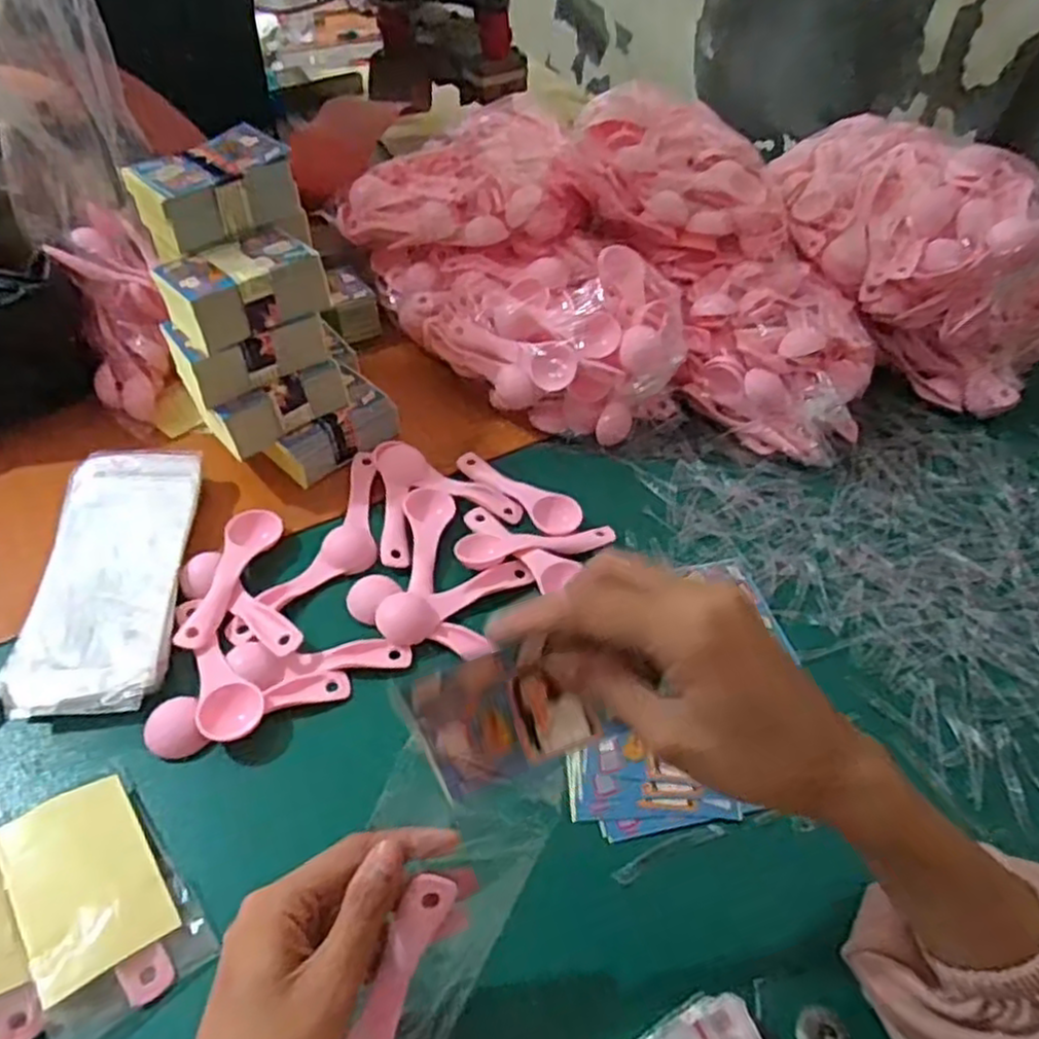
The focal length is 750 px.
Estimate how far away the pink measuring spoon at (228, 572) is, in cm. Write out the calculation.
Edges: (267, 510), (174, 645)
Actual size parallel to the image plane ≈ 10.8 cm
Apparent size = sqrt((267 - 174)^2 + (645 - 510)^2) = 164 px
Distance from the camera = focal length * actual size / apparent size = 750 * 10.8 / 164 = 49.4 cm
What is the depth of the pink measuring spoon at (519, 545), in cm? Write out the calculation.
Edges: (454, 550), (613, 542)
Actual size parallel to the image plane ≈ 11.3 cm
Apparent size = sqrt((613 - 454)^2 + (550 - 542)^2) = 159 px
Distance from the camera = focal length * actual size / apparent size = 750 * 11.3 / 159 = 53.3 cm
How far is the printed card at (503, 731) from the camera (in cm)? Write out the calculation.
Edges: (441, 787), (603, 717)
Actual size parallel to the image plane ≈ 6.9 cm
Apparent size = sqrt((603 - 441)^2 + (787 - 717)^2) = 176 px
Distance from the camera = focal length * actual size / apparent size = 750 * 6.9 / 176 = 29.4 cm
